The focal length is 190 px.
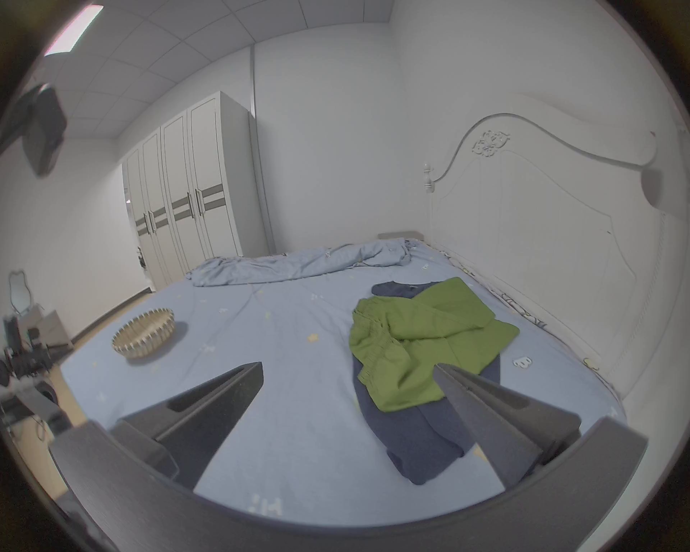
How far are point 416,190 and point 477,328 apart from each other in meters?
1.672

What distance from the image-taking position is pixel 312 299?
2.295 feet

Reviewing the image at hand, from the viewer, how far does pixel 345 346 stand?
0.443 m

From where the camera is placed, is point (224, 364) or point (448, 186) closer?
point (224, 364)

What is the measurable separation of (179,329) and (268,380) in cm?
50.3

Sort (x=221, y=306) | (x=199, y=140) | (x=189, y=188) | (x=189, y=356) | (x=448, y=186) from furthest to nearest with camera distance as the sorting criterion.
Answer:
(x=189, y=188) > (x=199, y=140) > (x=448, y=186) > (x=221, y=306) > (x=189, y=356)

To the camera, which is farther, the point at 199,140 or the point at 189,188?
the point at 189,188

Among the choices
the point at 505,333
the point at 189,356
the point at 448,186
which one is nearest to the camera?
the point at 505,333

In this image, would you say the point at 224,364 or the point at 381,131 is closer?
the point at 224,364

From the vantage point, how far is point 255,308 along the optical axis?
671mm

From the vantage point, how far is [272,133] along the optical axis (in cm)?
152.8

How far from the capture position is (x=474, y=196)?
26.02 inches

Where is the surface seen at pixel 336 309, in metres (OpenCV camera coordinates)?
(-0.028, 0.111, 0.614)

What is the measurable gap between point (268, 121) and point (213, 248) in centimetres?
138.3

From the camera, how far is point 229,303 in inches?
29.01

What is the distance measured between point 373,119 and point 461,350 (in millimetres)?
1988

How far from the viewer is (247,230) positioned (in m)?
1.562

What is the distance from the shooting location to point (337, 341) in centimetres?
46.3

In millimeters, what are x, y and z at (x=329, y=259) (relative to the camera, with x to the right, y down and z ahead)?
(-81, -90, 993)

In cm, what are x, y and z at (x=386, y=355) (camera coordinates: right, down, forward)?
(7.3, 13.9, 30.6)

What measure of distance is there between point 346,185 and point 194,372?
1.800 meters

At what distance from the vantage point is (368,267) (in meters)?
0.981

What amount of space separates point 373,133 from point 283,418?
2.063m
